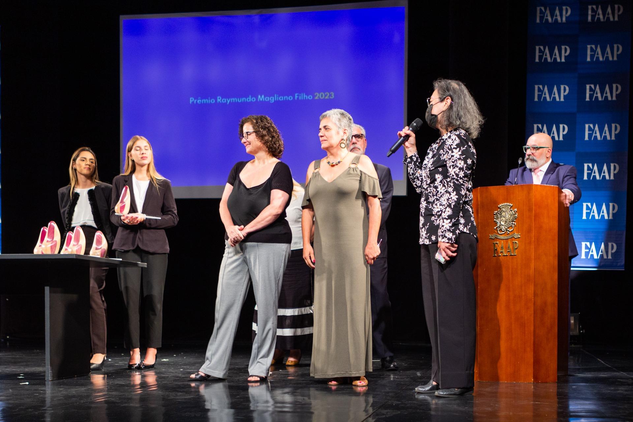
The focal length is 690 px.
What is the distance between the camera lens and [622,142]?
6.23m

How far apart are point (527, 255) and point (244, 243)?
1.62 meters

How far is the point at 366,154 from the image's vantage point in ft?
20.9

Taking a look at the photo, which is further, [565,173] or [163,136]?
[163,136]

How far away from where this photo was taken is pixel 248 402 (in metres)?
3.12

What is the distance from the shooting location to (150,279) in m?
4.61

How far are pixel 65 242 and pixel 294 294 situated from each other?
1528mm

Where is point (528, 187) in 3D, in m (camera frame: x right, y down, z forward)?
(1.21, -0.14, 3.94)

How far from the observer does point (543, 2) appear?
6.45 m

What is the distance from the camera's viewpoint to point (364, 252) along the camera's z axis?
12.2 feet

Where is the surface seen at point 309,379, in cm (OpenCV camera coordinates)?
(-4, 96, 392)

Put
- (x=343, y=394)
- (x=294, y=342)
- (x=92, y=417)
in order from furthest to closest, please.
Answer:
(x=294, y=342)
(x=343, y=394)
(x=92, y=417)

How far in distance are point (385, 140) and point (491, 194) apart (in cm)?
225

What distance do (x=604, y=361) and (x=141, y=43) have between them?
5007mm

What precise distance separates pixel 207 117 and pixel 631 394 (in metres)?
4.48

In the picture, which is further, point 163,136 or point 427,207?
point 163,136

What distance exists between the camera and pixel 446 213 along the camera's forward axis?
3.25m

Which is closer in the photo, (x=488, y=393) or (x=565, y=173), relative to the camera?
(x=488, y=393)

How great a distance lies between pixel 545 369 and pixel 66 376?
2773 mm

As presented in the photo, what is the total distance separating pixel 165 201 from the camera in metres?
4.77

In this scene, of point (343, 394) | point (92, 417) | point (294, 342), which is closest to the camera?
point (92, 417)

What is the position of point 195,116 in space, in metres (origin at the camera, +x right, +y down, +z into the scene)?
(-1.16, -0.91, 6.61)

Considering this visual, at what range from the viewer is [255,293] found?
12.6 feet
